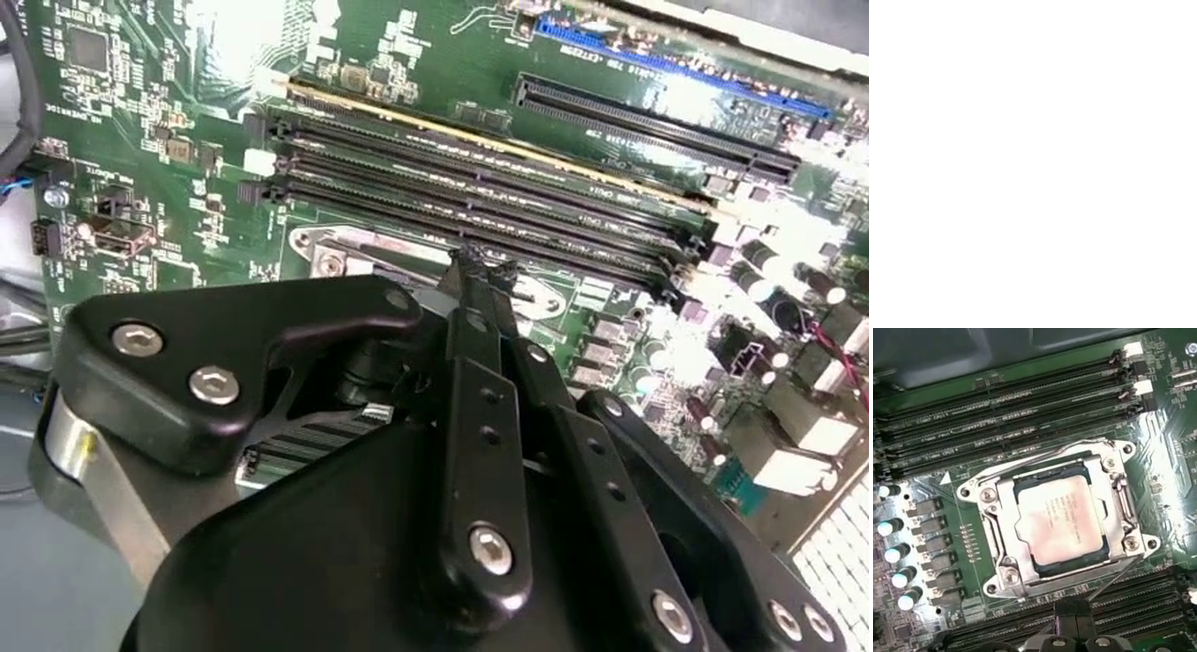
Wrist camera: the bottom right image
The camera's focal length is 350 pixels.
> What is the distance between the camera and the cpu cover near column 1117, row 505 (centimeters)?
About 19.1 centimeters
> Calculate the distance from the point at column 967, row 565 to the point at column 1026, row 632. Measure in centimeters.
About 5.0 centimeters
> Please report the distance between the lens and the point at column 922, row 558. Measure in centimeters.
About 19.7 centimeters
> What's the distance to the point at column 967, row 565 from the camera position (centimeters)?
About 19.8 centimeters
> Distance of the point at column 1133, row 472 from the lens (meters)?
About 0.197 meters
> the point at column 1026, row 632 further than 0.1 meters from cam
Yes
